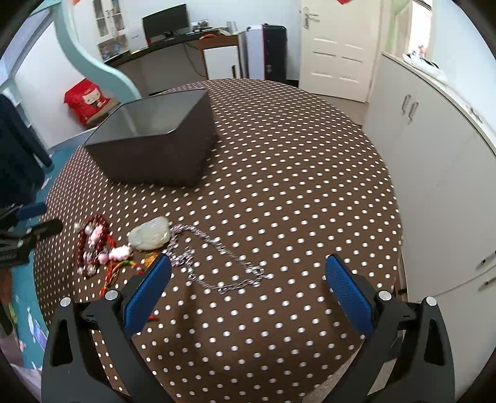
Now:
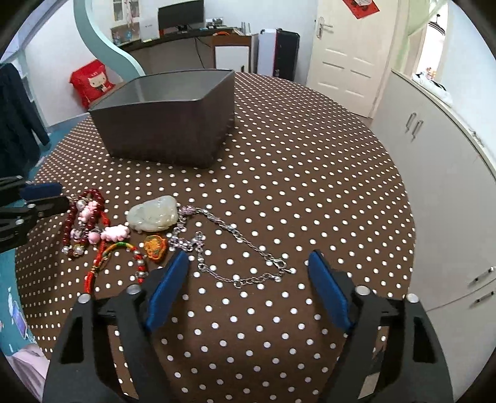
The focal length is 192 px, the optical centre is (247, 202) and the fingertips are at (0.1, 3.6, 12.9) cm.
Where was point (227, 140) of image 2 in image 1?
[211, 156]
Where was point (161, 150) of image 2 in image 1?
[151, 174]
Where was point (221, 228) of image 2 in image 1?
[206, 242]
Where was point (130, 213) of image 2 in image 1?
[131, 234]
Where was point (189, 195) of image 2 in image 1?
[179, 214]
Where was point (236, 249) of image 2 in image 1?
[220, 259]
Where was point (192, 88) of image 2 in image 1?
[169, 115]
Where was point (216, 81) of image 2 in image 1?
[189, 106]
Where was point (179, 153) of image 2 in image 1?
[166, 176]
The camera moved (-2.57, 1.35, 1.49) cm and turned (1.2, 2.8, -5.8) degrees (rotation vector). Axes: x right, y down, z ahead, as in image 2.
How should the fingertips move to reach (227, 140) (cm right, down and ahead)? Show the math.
Same point in image 1: (211, 156)
Lens distortion: small
Without the rotation = (211, 156) rotated by (-1.2, -2.8, 5.8) degrees = (206, 156)
Shift in x = 206 - 227 = -21 px
Pixels from centre = 206 - 247 = -41 px
Depth = (focal length * move right - pixels from centre * move ahead) / shift = (192 * (-2.57) - (-41) * 1.49) / (-21) = (-493.44 - (-61.09)) / (-21) = -432.35 / (-21) = 20.6 cm
Right of the camera ≈ -2.3 cm
Down from the camera ≈ -6.9 cm
Offset = (right, down, depth) - fingertips = (-2.3, -6.9, 20.6) - (0.1, 3.6, 12.9) = (-2.4, -10.5, 7.7) cm
Between the fingers? no
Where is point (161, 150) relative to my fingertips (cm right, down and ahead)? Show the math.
Same point in image 1: (151, 174)
Lens distortion: too large to triangulate
Estimated depth ≈ 16.6 cm
Right of the camera ≈ -8.3 cm
Down from the camera ≈ -5.0 cm
Offset = (right, down, depth) - fingertips = (-8.3, -5.0, 16.6) - (0.1, 3.6, 12.9) = (-8.4, -8.6, 3.7) cm
Between the fingers? no
